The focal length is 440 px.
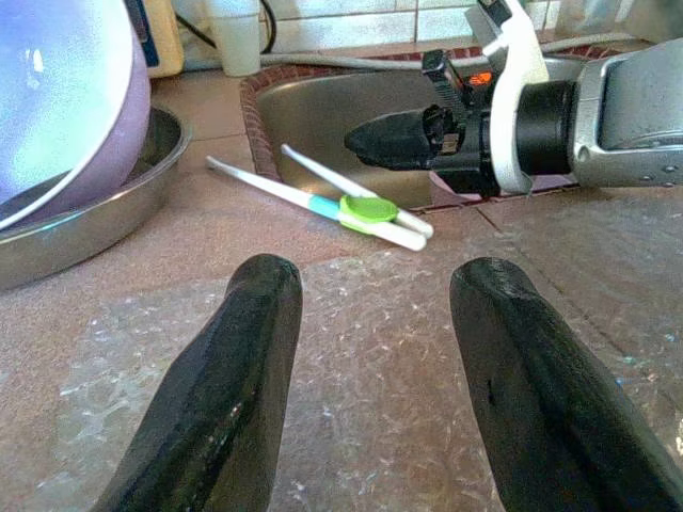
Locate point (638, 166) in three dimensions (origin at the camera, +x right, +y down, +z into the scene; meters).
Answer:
(0.124, -0.038, 0.178)

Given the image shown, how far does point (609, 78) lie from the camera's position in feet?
0.608

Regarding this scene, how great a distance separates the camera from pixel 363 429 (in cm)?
11.5

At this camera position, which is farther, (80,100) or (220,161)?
(220,161)

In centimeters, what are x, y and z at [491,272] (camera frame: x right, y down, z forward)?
(3.2, 0.3, 9.4)

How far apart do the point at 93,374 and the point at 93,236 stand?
2.63 inches

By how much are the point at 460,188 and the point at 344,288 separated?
0.095m

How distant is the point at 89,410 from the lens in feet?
0.400

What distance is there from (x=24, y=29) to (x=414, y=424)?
233mm

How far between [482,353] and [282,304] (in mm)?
42

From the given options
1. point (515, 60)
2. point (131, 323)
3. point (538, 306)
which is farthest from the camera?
point (515, 60)

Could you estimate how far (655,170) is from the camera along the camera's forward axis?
0.576 ft

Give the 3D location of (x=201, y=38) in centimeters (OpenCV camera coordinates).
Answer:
(-16.1, -24.5, 47.2)

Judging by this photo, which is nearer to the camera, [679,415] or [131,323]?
[679,415]

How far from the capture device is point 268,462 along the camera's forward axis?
7.6 centimetres

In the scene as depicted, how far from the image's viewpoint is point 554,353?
2.56 inches

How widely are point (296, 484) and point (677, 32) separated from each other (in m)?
0.601

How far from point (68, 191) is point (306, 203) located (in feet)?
0.321

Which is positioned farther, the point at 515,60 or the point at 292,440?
the point at 515,60

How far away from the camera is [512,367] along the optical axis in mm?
71

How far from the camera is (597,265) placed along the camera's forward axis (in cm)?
16.6

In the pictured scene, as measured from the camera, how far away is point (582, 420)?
57 mm

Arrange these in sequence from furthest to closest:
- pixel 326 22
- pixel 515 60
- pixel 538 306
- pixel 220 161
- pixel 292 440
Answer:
pixel 326 22, pixel 220 161, pixel 515 60, pixel 292 440, pixel 538 306
